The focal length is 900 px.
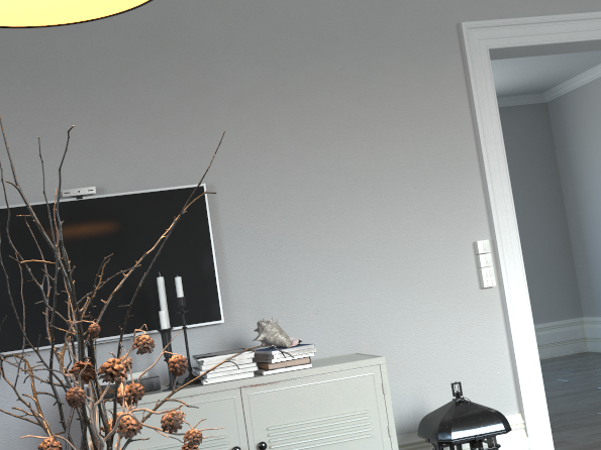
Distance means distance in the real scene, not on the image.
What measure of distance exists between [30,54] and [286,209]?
50.7 inches

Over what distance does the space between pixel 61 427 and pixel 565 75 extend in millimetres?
6511

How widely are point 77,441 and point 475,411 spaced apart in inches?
64.1

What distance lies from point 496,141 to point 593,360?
4.93 meters

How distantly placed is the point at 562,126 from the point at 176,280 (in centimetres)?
673

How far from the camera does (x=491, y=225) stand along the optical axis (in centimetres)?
419

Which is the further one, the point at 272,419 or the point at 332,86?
the point at 332,86

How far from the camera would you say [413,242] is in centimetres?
411

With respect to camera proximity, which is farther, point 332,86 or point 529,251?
point 529,251

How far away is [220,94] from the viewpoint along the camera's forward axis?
13.1ft

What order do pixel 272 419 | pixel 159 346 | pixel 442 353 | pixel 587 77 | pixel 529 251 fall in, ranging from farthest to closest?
pixel 529 251 > pixel 587 77 > pixel 442 353 > pixel 159 346 > pixel 272 419

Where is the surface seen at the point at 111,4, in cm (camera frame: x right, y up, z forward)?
(-38, 45, 180)

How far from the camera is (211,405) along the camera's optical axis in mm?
3322

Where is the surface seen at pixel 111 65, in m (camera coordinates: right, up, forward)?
(-0.82, 0.70, 3.89)

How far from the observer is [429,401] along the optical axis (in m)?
4.05

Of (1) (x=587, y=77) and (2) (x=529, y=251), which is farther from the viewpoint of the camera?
(2) (x=529, y=251)

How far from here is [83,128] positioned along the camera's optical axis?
3.83 metres

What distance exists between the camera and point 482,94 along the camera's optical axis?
4.24 meters

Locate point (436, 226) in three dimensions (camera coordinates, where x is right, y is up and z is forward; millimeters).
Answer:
(630, -7, 4143)

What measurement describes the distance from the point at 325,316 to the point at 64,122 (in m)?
1.42

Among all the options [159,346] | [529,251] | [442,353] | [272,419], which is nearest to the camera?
[272,419]

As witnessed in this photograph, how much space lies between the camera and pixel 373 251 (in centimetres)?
406

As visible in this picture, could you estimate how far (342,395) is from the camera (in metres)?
3.44
